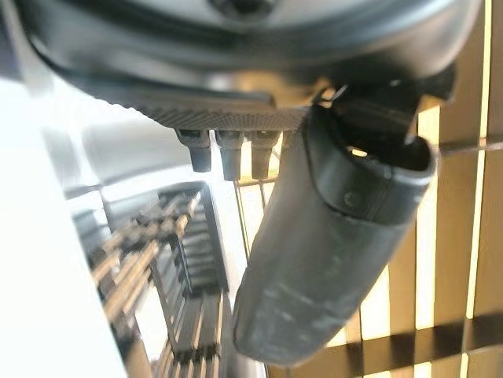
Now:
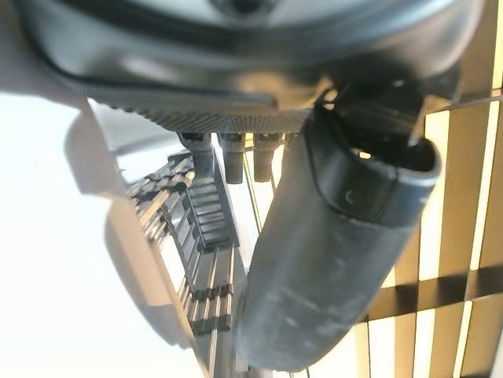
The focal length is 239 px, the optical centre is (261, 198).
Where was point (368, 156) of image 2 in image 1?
on the gripper
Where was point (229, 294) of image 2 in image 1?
[216, 356]
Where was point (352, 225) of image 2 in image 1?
on the gripper
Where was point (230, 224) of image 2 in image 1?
[221, 267]
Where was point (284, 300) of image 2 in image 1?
moved
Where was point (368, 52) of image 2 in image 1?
on the gripper
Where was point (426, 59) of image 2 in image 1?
on the gripper
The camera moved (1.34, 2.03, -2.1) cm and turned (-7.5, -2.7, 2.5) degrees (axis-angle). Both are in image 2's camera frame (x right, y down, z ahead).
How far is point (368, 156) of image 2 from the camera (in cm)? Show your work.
In image 1: it moves with the camera, so can't triangulate
Depth ~ 4.9 cm
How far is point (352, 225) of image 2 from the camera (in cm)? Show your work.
In image 1: it moves with the camera, so can't triangulate
Depth ~ 5.3 cm
